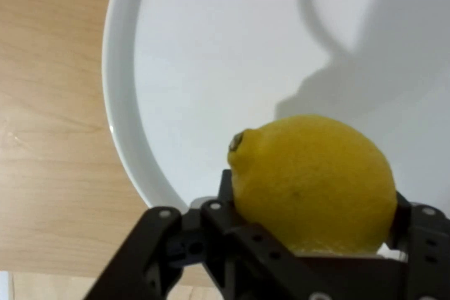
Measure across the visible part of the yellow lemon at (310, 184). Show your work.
Physical size ≈ 6.6 cm
Edges: (232, 184), (394, 184)
Size in the image = 394 − 232 = 162 px
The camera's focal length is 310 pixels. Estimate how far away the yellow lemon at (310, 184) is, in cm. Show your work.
Depth = focal length × physical size / size in the image = 310 × 6.6 / 162 = 12.6 cm
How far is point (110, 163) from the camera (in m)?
0.187
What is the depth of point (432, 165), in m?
0.212
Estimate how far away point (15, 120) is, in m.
0.172
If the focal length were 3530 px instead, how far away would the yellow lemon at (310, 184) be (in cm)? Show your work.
Depth = focal length × physical size / size in the image = 3530 × 6.6 / 162 = 143.8 cm
